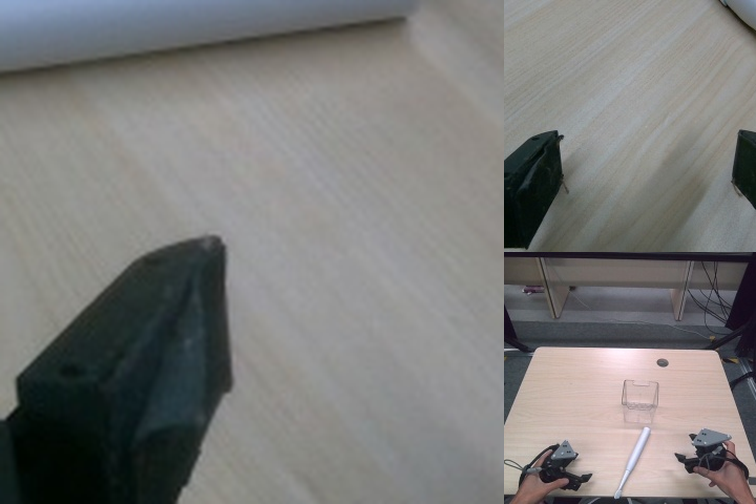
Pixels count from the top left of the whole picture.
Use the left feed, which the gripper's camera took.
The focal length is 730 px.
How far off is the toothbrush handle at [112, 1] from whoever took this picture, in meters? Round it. Depth: 0.19 meters.
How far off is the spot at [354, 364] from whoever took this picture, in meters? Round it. Depth: 0.16 meters.
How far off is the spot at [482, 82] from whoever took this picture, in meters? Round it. Depth: 0.19 meters.
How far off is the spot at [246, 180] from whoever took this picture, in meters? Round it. Depth: 0.19 meters.
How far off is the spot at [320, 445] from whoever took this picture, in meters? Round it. Depth: 0.15 meters.
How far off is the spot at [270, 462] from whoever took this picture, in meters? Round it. Depth: 0.15 meters.
